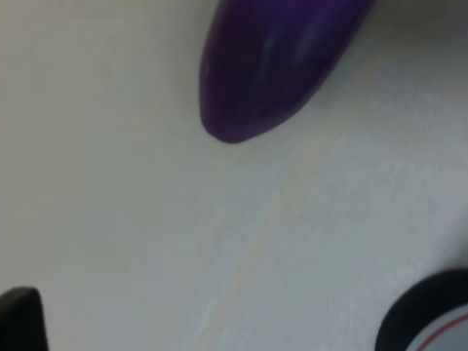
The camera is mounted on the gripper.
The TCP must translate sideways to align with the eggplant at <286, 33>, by 6 mm to the right.
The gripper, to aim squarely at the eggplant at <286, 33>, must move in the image up.
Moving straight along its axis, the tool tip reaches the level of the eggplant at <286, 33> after 118 mm.
